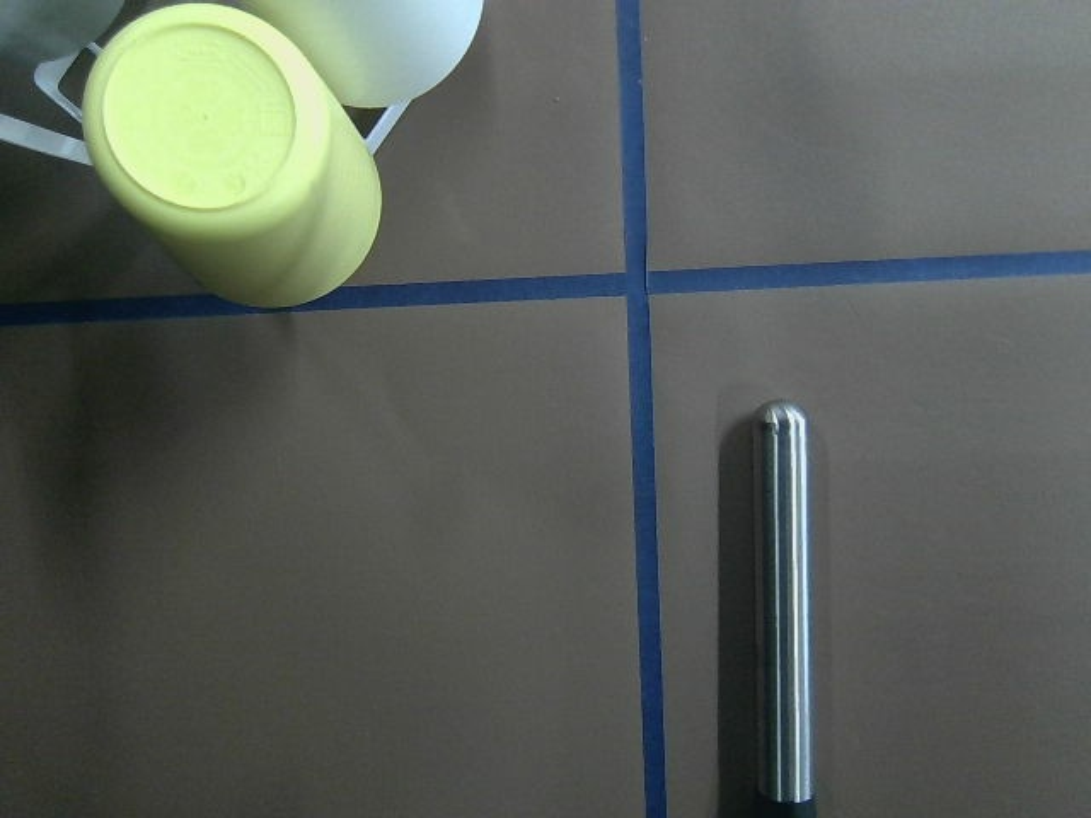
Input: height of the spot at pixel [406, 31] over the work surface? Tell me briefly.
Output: It's 11.0 cm up.
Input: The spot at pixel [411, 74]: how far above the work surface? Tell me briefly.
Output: It's 9.1 cm up.
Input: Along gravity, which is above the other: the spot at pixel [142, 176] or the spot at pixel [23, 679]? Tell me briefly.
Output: It's the spot at pixel [142, 176].
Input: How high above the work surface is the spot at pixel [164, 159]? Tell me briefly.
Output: Its height is 15.8 cm.
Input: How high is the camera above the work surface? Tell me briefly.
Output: It's 34.7 cm up.
